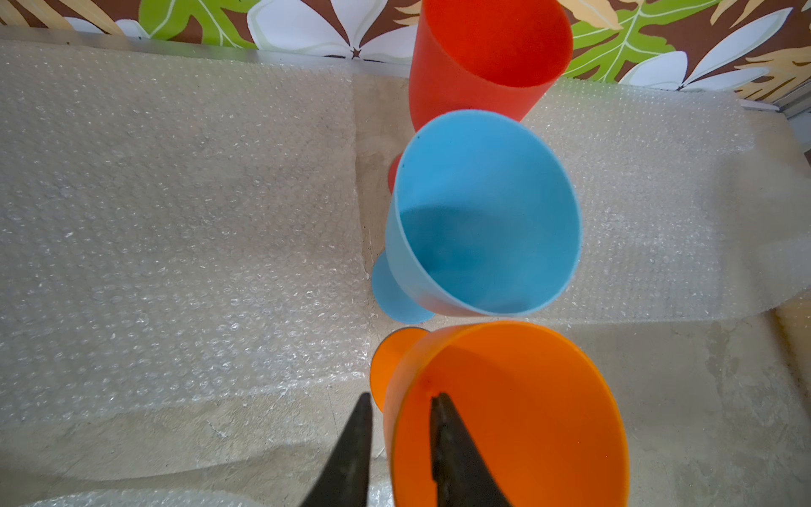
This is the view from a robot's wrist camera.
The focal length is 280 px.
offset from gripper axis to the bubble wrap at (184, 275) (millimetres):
left by 184, down by 37
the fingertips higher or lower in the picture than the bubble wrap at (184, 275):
lower
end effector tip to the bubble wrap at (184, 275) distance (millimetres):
235
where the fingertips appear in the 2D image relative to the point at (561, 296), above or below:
below
